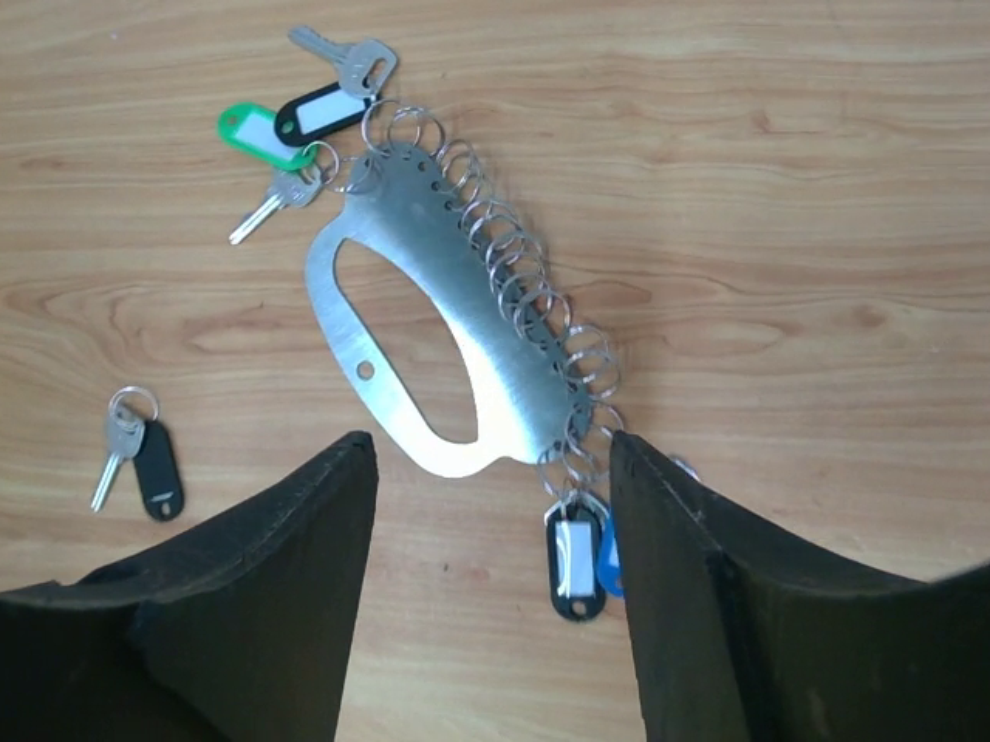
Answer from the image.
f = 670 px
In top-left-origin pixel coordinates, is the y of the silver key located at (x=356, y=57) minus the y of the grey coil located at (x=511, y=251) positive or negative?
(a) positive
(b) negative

b

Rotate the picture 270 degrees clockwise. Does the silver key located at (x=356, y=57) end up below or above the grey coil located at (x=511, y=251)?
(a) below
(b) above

a

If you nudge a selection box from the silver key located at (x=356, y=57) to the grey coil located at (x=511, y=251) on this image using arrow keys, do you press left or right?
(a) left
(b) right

b

